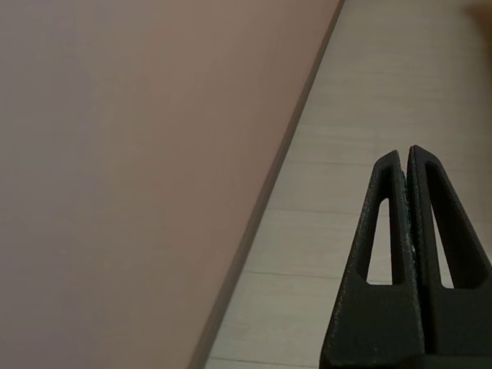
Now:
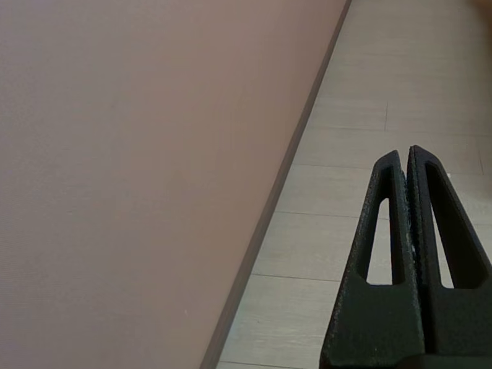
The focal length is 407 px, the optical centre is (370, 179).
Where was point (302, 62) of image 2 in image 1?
[279, 90]
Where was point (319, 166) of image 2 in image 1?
[296, 212]
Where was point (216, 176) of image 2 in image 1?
[152, 261]
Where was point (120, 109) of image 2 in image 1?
out of view
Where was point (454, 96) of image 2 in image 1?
[451, 123]
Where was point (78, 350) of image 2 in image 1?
out of view
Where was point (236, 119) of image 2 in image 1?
[184, 180]
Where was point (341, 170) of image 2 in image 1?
[322, 216]
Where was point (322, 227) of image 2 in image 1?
[297, 292]
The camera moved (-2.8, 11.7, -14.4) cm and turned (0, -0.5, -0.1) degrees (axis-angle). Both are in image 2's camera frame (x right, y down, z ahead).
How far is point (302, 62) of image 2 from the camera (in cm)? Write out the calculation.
In image 1: (279, 90)
Lens distortion: small
Corrected for the turn = (279, 90) rotated by (0, 0.5, 0.1) degrees = (283, 90)
Disparity in y = 90 − 62 = 28 px
Pixels from centre = 90 − 179 = -89 px
Depth = (focal length × move down − pixels from centre × move ahead) / disparity = (407 × 11.7 − (-89) × (-14.4)) / 28 = (4761.9 − 1281.6) / 28 = 3480.3 / 28 = 124.3 cm
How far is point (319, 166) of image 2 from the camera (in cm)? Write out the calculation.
In image 1: (296, 212)
Lens distortion: small
Corrected for the turn = (296, 212) rotated by (0, 0.5, 0.1) degrees = (300, 212)
Disparity in y = 212 − 166 = 46 px
Pixels from centre = 212 − 179 = 33 px
Depth = (focal length × move down − pixels from centre × move ahead) / disparity = (407 × 11.7 − 33 × (-14.4)) / 46 = (4761.9 − (-475.2)) / 46 = 5237.1 / 46 = 113.9 cm
